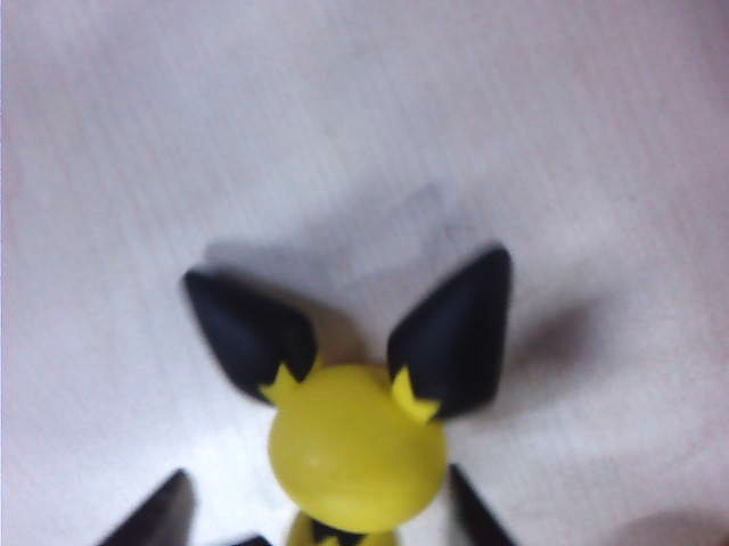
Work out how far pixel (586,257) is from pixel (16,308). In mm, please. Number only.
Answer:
126
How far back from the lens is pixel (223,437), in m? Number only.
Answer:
0.122
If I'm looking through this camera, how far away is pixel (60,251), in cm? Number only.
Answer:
11.5
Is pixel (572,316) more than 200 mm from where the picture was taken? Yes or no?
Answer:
no
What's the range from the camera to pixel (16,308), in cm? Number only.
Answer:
12.0
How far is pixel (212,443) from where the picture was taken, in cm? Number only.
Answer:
12.3
